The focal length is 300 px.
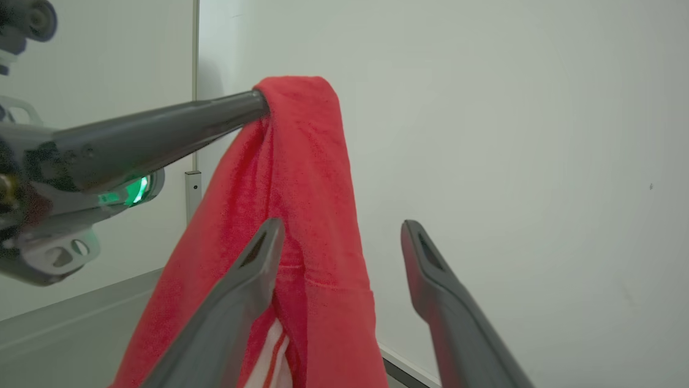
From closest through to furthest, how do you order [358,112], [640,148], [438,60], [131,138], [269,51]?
[131,138], [640,148], [438,60], [358,112], [269,51]

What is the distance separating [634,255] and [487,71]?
0.376 metres

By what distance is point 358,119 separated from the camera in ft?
2.353

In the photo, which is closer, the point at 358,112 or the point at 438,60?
the point at 438,60

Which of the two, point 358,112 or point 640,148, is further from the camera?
point 358,112

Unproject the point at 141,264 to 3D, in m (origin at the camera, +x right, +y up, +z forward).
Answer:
(-0.515, -0.178, 0.731)

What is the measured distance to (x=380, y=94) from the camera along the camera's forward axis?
67.2 centimetres

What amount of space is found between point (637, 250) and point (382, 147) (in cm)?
48.1

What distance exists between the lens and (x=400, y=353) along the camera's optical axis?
729 mm

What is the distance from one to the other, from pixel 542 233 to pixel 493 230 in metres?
0.080

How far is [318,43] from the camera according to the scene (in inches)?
30.09

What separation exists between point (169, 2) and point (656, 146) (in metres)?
0.958

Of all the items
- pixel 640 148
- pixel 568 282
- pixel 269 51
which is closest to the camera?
pixel 640 148

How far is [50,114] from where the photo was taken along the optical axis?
55.7 cm

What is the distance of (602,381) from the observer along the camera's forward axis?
46.5cm

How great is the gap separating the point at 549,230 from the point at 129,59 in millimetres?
907

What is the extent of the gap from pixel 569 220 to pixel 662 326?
203mm

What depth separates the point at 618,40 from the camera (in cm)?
41.0

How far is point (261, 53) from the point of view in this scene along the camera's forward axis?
2.979 feet

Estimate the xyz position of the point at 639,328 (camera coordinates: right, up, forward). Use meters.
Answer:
(0.459, -0.209, 0.428)

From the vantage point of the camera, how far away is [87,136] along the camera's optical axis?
9.6cm

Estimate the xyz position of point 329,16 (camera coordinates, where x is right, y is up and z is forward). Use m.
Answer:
(-0.040, 0.428, 0.730)
